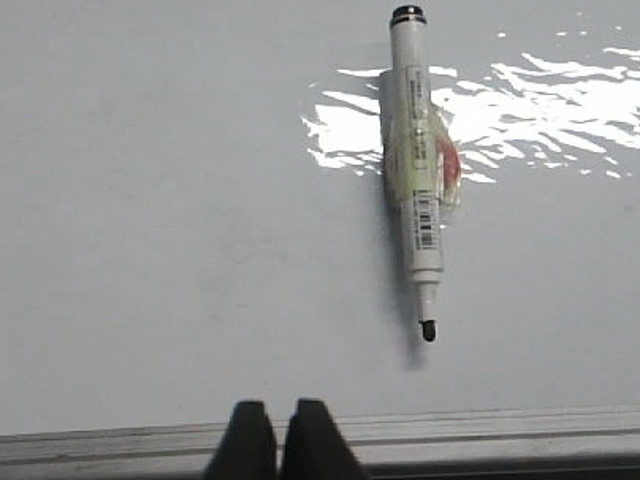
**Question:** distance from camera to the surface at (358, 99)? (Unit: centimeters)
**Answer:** 34.4

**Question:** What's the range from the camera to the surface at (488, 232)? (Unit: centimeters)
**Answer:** 32.4

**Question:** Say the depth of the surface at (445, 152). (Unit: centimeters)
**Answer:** 32.4

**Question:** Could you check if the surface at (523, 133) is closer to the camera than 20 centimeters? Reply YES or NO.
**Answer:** NO

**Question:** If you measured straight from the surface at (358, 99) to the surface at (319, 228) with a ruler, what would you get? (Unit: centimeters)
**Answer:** 6.4

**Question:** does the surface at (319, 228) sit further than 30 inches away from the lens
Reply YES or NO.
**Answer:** NO

